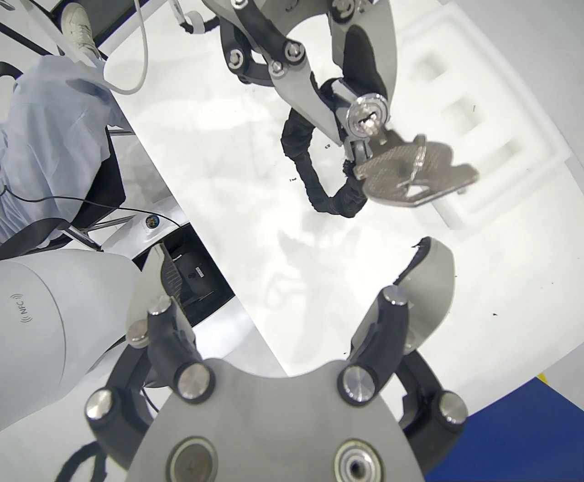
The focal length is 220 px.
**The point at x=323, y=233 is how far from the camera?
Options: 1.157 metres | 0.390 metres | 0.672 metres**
0.390 metres

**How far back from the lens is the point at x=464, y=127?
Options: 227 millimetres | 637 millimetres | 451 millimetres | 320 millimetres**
320 millimetres

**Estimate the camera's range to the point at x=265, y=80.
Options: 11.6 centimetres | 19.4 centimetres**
11.6 centimetres

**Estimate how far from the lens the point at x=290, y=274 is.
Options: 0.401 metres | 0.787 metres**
0.401 metres

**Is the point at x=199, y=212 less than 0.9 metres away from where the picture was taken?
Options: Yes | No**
Yes

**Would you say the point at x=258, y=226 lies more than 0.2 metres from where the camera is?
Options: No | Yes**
Yes

